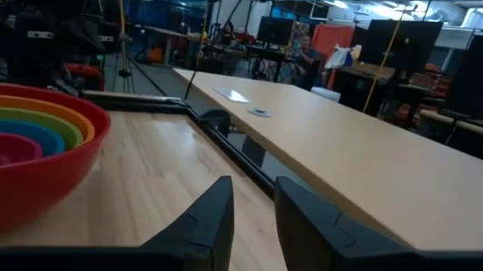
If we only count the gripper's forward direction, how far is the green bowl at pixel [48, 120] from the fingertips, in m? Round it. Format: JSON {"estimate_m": 0.27}
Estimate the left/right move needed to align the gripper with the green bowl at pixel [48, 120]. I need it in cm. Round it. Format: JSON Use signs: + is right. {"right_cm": -25}
